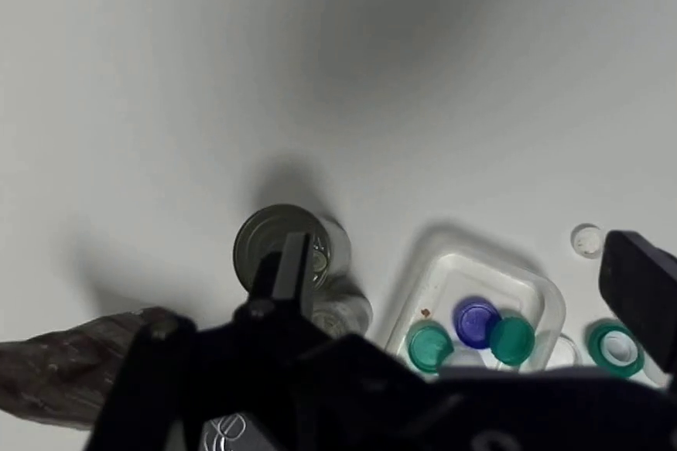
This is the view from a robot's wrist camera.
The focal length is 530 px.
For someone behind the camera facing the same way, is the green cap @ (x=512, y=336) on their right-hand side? yes
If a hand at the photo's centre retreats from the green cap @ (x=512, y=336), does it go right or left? left
